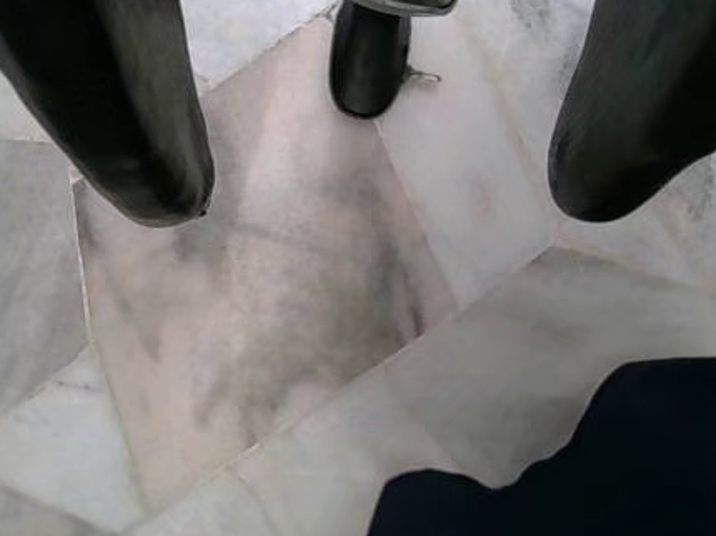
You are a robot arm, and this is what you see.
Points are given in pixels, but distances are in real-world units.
Work out how far point (225,9) is from point (390,185).
Answer: ~9.0 in
What's the z-distance of point (147,248) from the camera?
Answer: ~26.0 in
Guess how far point (25,446) is from the lens.
Answer: ~27.0 in
Estimate, in the real 3D scene, the distance from point (228,222) to point (72,145).
Answer: ~23.3 in
Tell me the distance from the viewpoint to point (149,415).
Answer: ~26.7 in
Can you see whether point (225,9) or point (72,145) is farther from the camera?
Answer: point (225,9)
So how far is point (149,415) from point (25,446)?
Answer: ~5.3 in
